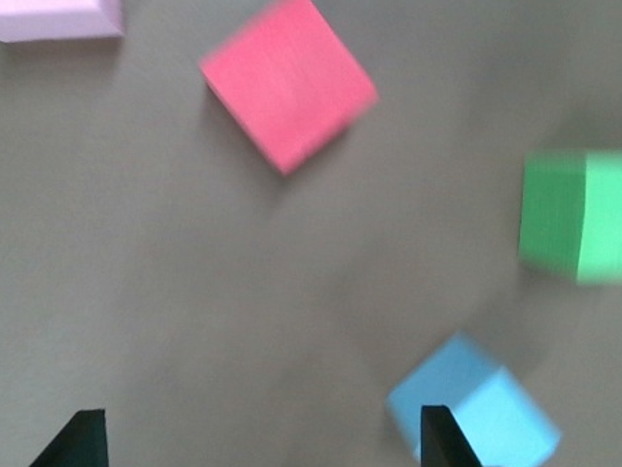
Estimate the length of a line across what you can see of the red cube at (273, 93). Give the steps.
Actual size ≈ 6.1 cm
Edges: (237, 123), (340, 40)
Size in the image = √((340 − 237)² + (123 − 40)²) = 132 px
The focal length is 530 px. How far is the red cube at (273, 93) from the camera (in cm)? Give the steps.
Distance from the camera = focal length × actual size / size in the image = 530 × 6.1 / 132 = 24.5 cm
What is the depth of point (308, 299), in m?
0.33
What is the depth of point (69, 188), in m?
0.30
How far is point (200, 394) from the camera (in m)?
0.33
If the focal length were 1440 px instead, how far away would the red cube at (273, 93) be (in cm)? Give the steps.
Distance from the camera = focal length × actual size / size in the image = 1440 × 6.1 / 132 = 66.5 cm
